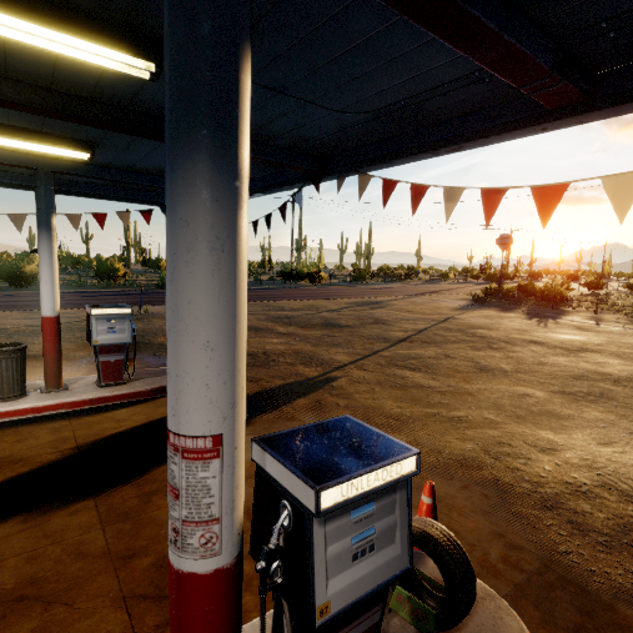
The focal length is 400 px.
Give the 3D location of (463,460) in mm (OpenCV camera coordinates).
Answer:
(2163, 2096, 5682)

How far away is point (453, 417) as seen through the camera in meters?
7.26

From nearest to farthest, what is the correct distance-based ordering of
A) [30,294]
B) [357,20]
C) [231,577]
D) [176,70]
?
1. [176,70]
2. [231,577]
3. [357,20]
4. [30,294]

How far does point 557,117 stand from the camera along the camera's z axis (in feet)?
10.5

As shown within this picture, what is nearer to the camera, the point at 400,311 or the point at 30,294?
the point at 400,311

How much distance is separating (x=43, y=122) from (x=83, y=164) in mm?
2321

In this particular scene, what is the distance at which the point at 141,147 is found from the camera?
20.1 feet

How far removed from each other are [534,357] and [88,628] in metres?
12.1

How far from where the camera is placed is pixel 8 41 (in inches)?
129

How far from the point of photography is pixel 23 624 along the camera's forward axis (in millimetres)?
3095

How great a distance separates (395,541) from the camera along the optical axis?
7.09ft

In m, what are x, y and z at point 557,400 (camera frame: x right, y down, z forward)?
(5.23, 1.81, 8.27)

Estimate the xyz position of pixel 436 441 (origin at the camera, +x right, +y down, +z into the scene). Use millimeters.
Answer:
(1939, 2004, 6279)

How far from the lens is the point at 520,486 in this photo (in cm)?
499

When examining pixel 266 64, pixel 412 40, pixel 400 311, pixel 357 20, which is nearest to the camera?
pixel 357 20

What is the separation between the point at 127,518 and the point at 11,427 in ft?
11.4

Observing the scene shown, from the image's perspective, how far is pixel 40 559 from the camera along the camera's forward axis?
3751 mm

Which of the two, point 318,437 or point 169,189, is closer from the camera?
point 169,189

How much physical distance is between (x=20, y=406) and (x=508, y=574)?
7.43 meters

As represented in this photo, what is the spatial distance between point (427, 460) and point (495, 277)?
53.2 metres

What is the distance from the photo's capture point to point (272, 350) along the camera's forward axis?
12.0 metres

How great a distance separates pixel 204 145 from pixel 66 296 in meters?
23.5

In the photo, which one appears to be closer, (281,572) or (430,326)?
(281,572)
